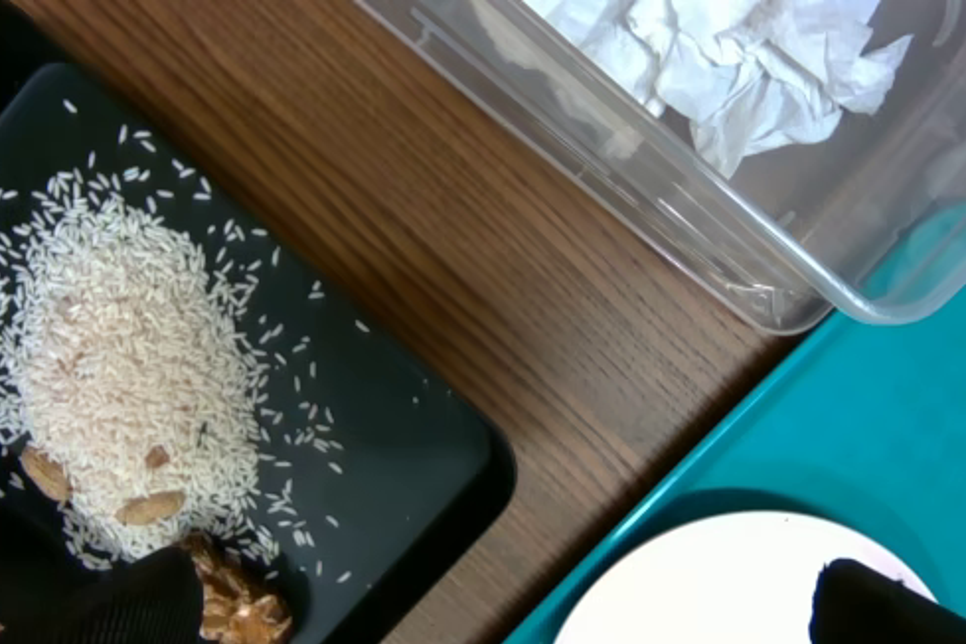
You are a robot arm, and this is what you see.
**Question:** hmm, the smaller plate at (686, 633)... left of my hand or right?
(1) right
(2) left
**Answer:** 1

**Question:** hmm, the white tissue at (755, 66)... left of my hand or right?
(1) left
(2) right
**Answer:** 2

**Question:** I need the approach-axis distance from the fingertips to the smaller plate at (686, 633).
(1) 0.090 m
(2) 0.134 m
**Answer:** 2

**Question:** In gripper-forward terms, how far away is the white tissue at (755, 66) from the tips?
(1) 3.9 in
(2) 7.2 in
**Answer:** 2

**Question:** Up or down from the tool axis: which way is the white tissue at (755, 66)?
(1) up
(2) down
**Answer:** 1

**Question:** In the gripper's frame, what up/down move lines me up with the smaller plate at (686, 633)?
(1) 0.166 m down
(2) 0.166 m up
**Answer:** 1

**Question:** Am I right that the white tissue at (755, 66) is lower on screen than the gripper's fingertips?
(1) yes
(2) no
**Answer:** 2

